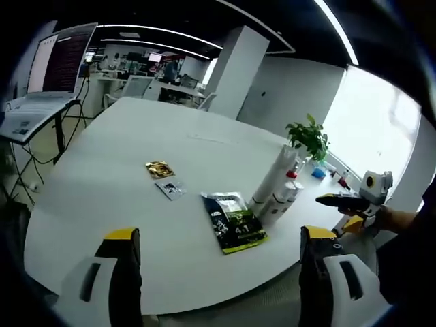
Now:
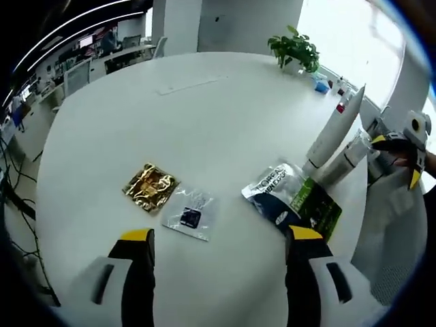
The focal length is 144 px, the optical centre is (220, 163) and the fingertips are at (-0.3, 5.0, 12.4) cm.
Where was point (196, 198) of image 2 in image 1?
[178, 183]
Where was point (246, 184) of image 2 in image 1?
[206, 191]
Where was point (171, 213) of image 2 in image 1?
[162, 182]
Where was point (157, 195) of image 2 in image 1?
[160, 174]
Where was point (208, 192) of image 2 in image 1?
[185, 185]
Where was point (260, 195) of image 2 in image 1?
[210, 199]
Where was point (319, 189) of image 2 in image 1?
[254, 218]
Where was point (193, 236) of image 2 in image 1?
[166, 195]
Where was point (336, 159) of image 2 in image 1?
[269, 197]
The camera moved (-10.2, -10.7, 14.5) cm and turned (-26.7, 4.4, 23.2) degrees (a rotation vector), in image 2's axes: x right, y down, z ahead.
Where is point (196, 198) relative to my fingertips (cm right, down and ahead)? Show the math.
In image 1: (178, 183)
Lens distortion: small
Without the rotation = (178, 183) rotated by (26.7, -4.4, -23.2) degrees = (163, 134)
Shift in y = 134 − 198 = -64 px
Pixels from centre = 134 − 163 = -29 px
Depth = (focal length × move down − pixels from centre × move ahead) / shift = (144 × (-10.7) − (-29) × 14.5) / (-64) = (-1540.8 − (-420.5)) / (-64) = -1120.3 / (-64) = 17.5 cm
Right of the camera ≈ -3.1 cm
Down from the camera ≈ 4.4 cm
Offset = (right, down, depth) − fingertips = (-3.1, 4.4, 17.5) − (-0.3, 5.0, 12.4) = (-2.8, -0.6, 5.1) cm
Between the fingers? no
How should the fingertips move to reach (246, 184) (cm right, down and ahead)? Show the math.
In image 1: (206, 191)
Lens distortion: small
Without the rotation = (206, 191) rotated by (26.7, -4.4, -23.2) degrees = (193, 130)
Shift in y = 130 − 184 = -54 px
Pixels from centre = 130 − 163 = -33 px
Depth = (focal length × move down − pixels from centre × move ahead) / shift = (144 × (-10.7) − (-33) × 14.5) / (-54) = (-1540.8 − (-478.5)) / (-54) = -1062.3 / (-54) = 19.7 cm
Right of the camera = (x − centre x) × depth / focal length = (246 − 220) × 19.7 / 144 = 3.6 cm
Down from the camera = (y − centre y) × depth / focal length = (184 − 163) × 19.7 / 144 = 2.9 cm
Offset = (right, down, depth) − fingertips = (3.6, 2.9, 19.7) − (-0.3, 5.0, 12.4) = (3.9, -2.1, 7.3) cm
Between the fingers? no
